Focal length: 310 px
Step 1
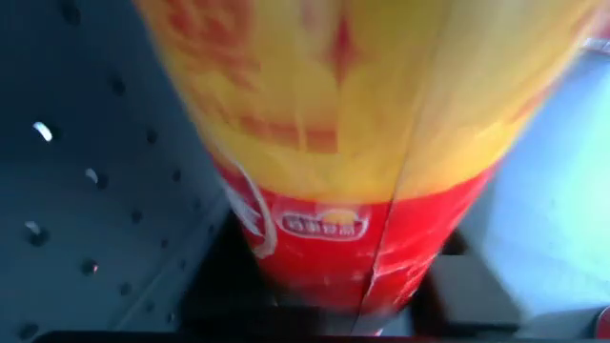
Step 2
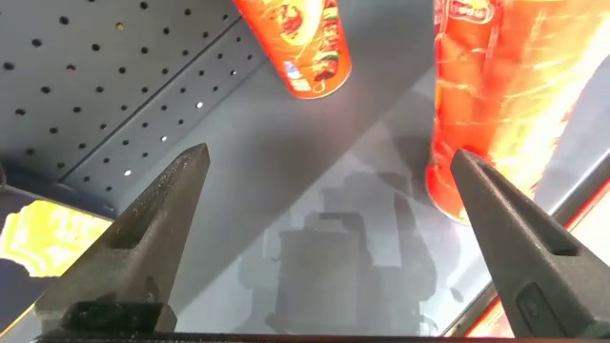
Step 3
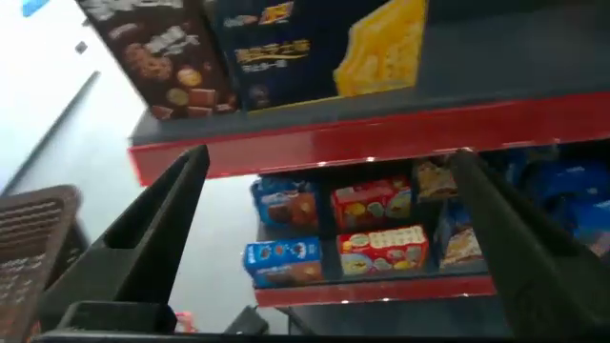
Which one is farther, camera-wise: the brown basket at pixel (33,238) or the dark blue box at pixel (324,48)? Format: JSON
{"estimate": "brown basket"}
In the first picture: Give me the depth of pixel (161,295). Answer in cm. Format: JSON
{"estimate_cm": 16.2}
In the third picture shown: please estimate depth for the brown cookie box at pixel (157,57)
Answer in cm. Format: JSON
{"estimate_cm": 23.2}
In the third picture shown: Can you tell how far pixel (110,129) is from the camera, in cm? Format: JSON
{"estimate_cm": 172.5}
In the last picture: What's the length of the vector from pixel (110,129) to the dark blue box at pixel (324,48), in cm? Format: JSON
{"estimate_cm": 187.1}
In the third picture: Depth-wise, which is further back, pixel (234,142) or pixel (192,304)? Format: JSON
{"estimate": "pixel (192,304)"}
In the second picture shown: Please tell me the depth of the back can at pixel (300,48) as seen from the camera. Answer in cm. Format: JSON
{"estimate_cm": 24.3}
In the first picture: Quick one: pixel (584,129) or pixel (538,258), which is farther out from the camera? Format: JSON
{"estimate": "pixel (584,129)"}
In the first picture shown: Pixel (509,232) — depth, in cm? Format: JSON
{"estimate_cm": 20.6}
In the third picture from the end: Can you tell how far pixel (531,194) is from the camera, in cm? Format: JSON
{"estimate_cm": 22.6}
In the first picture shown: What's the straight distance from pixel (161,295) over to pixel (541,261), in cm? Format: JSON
{"estimate_cm": 22.8}
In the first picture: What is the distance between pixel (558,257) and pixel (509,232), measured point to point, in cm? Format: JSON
{"estimate_cm": 3.0}
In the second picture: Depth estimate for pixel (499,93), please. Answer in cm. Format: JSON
{"estimate_cm": 11.2}
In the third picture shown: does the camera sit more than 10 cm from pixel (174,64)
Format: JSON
{"estimate": true}
